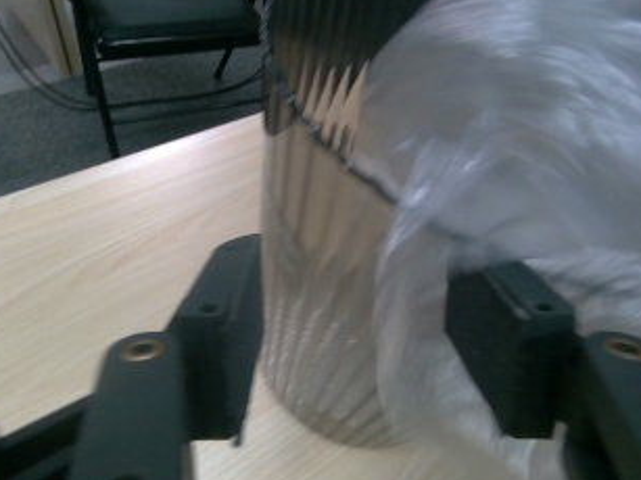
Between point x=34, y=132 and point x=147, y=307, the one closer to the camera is point x=147, y=307.
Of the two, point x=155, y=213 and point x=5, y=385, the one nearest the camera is point x=5, y=385.
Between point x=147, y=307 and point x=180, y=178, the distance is 144 millimetres.
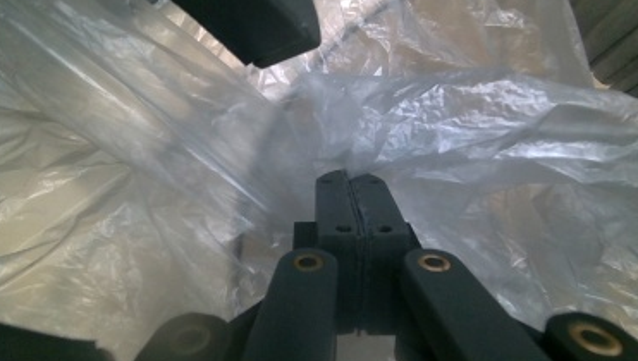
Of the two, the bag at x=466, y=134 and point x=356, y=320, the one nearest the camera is point x=356, y=320.
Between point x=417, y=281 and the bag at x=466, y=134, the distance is 103 millimetres.
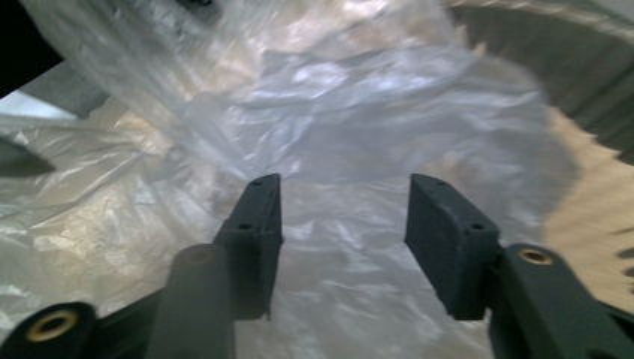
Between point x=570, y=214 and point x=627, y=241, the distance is 55 millimetres.
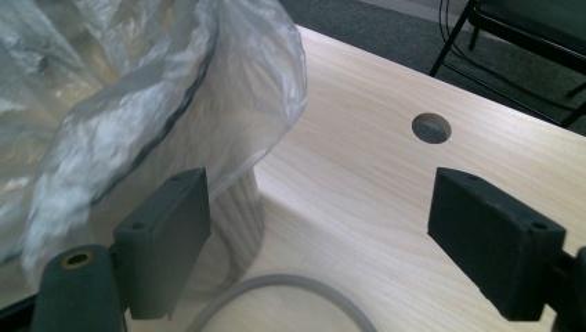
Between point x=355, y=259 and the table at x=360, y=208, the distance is 58 millimetres.
